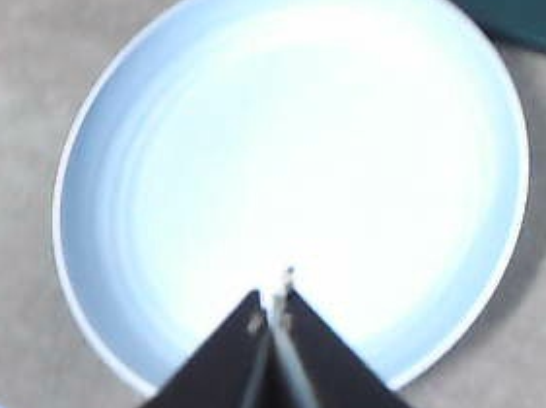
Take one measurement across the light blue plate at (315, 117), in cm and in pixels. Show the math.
True size ≈ 19.7 cm
Edge pixels: (57, 180), (528, 169)
Apparent size = √((528 − 57)² + (180 − 169)²) = 471 px
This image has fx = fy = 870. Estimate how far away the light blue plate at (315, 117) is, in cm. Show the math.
Depth = focal length × true size ÷ apparent size = 870 × 19.7 ÷ 471 = 36.4 cm
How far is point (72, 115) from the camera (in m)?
0.43
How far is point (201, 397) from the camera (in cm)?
9.4
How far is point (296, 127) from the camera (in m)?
0.39
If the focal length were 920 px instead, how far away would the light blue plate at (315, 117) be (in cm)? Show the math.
Depth = focal length × true size ÷ apparent size = 920 × 19.7 ÷ 471 = 38.5 cm
